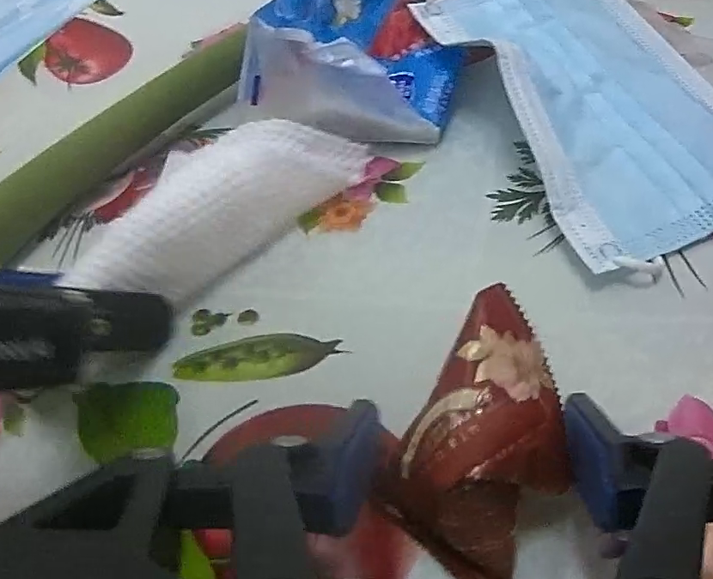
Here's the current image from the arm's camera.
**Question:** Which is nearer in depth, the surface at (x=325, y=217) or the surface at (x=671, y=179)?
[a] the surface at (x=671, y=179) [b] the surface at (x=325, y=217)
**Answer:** a

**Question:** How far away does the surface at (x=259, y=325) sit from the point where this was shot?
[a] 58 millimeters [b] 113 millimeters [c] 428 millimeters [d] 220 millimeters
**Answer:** d

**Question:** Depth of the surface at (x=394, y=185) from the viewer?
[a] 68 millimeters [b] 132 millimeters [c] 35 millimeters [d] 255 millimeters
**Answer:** d

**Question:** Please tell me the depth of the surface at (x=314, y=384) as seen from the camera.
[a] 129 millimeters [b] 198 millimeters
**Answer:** b

